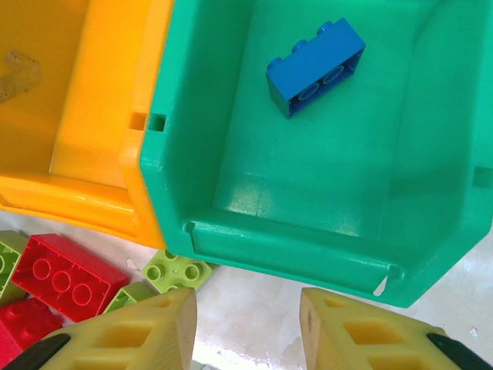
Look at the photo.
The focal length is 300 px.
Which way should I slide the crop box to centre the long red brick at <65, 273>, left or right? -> left
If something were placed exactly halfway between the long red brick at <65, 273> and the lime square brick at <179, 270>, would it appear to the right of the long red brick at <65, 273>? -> yes
